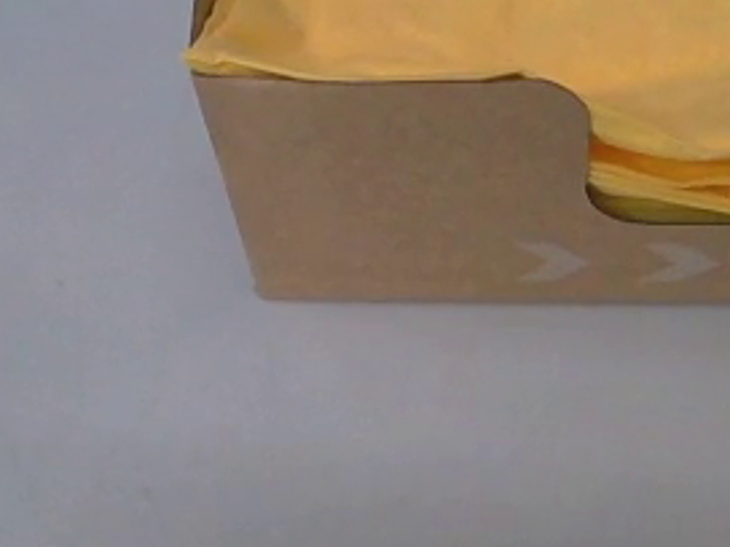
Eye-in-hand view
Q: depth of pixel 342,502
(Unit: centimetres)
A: Roughly 17.8 cm.
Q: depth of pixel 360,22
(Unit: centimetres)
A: Roughly 18.9 cm.
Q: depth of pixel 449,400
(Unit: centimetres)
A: Roughly 18.9 cm.
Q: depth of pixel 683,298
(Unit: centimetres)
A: Roughly 19.3 cm.
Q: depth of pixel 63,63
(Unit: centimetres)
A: Roughly 26.6 cm.
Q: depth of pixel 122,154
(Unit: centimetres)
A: Roughly 24.1 cm.
